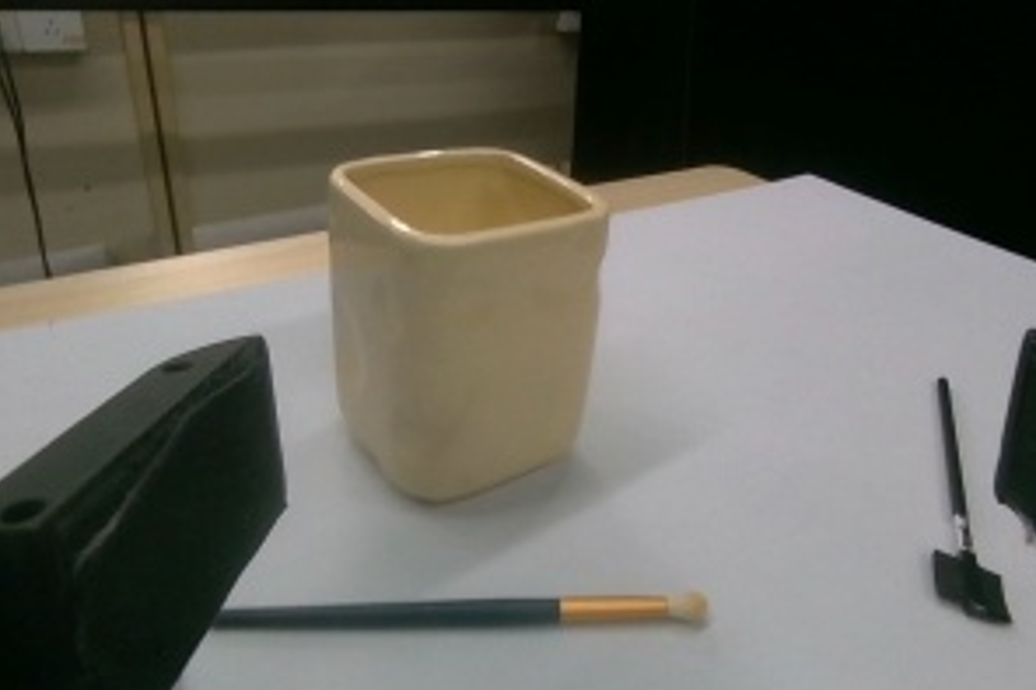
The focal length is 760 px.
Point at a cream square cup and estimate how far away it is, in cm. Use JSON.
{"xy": [425, 302], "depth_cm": 23.5}
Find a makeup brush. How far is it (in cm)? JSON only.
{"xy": [610, 607], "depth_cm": 24.3}
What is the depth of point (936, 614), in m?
0.259
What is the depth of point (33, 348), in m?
0.343
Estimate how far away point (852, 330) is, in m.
0.438
